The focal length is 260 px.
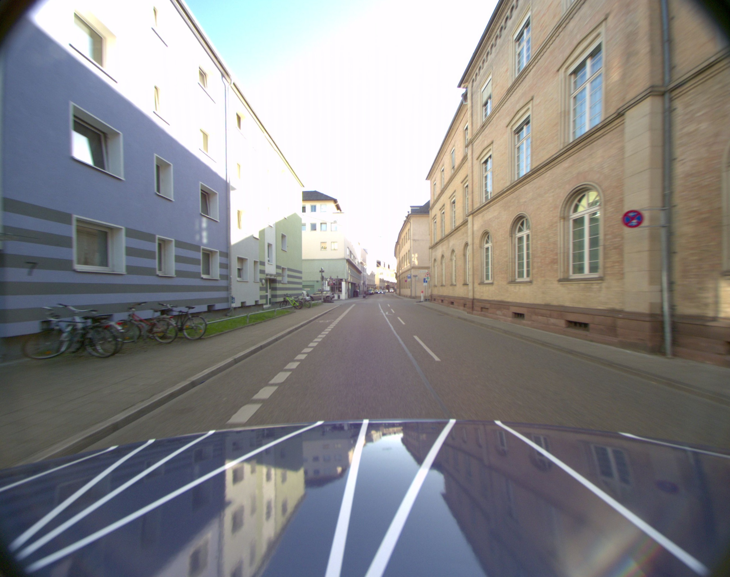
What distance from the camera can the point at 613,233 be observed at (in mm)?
6630

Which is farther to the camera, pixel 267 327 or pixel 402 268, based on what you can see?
pixel 402 268

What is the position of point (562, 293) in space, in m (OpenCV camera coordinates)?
(6.41, 0.06, 8.39)

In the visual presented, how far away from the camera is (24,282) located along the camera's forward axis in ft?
17.7

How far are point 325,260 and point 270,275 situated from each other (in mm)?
22253

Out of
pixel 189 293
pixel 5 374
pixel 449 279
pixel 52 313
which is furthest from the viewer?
pixel 449 279

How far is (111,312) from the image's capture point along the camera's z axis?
7177 mm

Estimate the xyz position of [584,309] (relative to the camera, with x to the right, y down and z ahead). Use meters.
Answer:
(6.45, 0.52, 7.58)

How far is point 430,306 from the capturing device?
23.4 meters

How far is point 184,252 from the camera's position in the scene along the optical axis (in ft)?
32.8

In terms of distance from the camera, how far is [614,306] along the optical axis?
6.66 m

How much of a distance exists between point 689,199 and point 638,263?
1481 millimetres

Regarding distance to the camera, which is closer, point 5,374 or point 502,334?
point 5,374

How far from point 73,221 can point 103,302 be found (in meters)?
2.11

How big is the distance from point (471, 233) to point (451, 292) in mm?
6508

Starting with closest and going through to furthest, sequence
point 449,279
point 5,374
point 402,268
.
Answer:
point 5,374
point 449,279
point 402,268

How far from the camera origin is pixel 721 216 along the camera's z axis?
4.87 m

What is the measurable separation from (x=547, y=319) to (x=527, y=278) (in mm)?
2210

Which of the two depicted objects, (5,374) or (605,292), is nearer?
(5,374)

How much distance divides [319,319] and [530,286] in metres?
10.6

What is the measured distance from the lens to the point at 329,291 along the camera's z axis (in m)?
36.7

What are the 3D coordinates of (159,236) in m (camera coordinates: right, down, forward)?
(-7.12, -1.87, 8.82)

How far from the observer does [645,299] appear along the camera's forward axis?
5858mm
